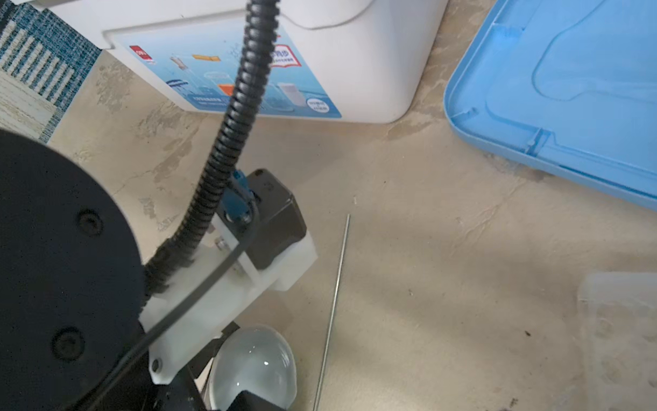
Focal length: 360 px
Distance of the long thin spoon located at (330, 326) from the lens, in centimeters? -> 24.4 centimetres
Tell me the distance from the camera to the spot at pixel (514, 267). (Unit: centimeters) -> 21.4 centimetres
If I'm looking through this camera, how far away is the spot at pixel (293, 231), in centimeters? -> 16.8 centimetres
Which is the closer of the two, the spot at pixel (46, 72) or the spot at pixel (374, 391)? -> the spot at pixel (374, 391)
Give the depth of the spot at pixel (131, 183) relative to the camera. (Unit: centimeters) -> 41.7 centimetres
